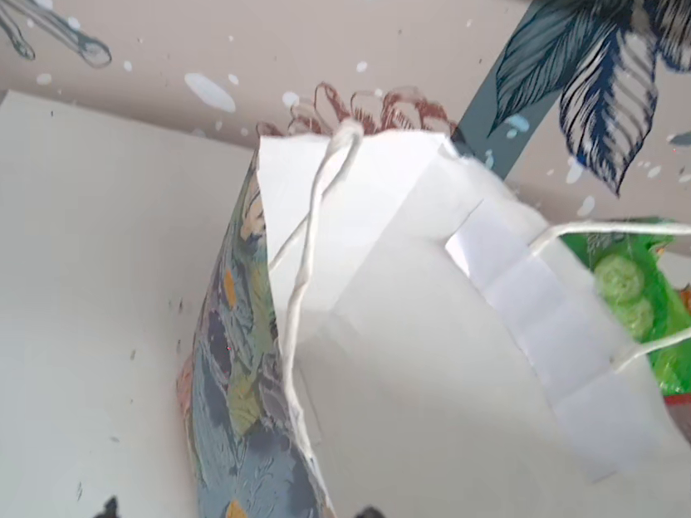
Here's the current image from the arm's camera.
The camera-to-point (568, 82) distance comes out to 632mm.
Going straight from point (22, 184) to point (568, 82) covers 571mm.
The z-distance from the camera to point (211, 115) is 624mm.
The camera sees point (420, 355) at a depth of 385mm.
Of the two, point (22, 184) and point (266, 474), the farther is point (22, 184).
